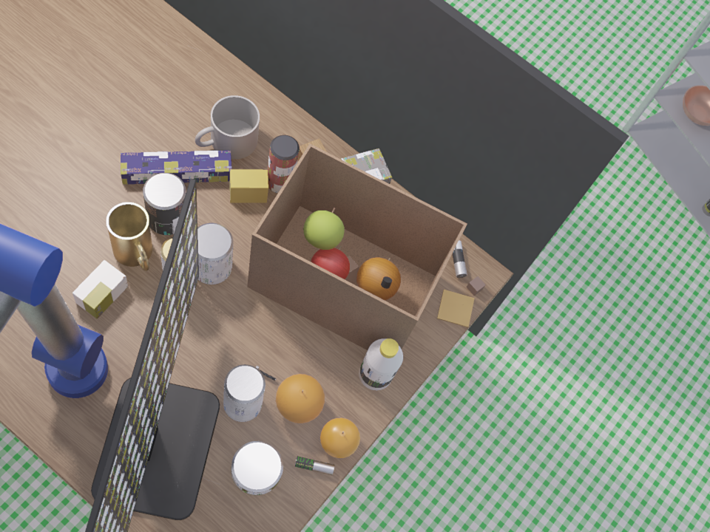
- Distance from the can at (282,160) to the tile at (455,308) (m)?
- ~0.42 m.
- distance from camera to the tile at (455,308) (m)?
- ~1.73 m.
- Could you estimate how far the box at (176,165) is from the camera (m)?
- ~1.73 m.
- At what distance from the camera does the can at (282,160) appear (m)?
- ~1.67 m.
